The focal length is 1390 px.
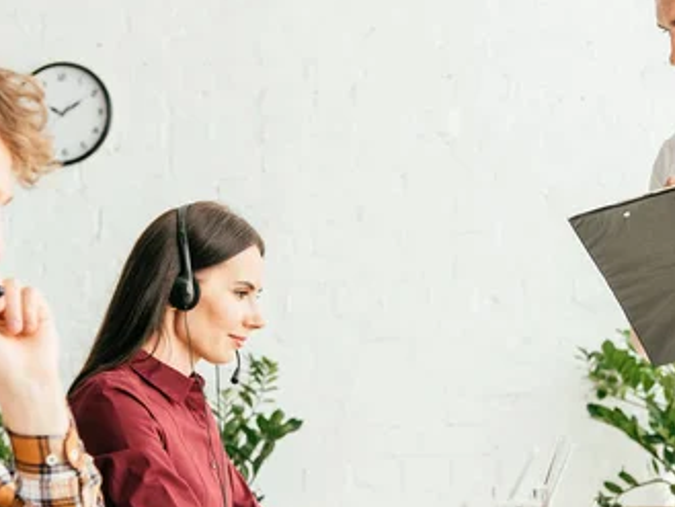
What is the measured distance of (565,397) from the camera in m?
3.70

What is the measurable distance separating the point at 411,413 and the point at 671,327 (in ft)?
5.97

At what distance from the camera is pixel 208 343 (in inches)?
86.6

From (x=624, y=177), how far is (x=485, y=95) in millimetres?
443

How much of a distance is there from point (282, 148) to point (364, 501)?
101cm

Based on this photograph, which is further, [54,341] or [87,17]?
[87,17]

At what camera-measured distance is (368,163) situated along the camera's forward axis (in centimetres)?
387

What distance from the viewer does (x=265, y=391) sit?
3.74 meters

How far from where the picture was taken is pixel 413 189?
12.6ft

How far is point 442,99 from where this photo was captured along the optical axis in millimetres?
3841

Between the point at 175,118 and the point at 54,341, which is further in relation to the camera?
the point at 175,118

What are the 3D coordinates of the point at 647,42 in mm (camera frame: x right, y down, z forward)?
(835, -569, 3746)

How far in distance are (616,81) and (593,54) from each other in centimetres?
10

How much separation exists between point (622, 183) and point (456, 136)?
1.54ft

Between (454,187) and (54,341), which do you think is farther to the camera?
(454,187)

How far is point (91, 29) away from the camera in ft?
13.4

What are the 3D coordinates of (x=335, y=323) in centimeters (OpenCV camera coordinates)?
(-1, 19, 385)

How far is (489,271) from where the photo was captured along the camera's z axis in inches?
149

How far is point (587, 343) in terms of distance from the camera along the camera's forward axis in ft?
12.1

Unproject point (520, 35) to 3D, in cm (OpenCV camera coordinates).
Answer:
(50, -60, 382)

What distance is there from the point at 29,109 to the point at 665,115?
2579 mm
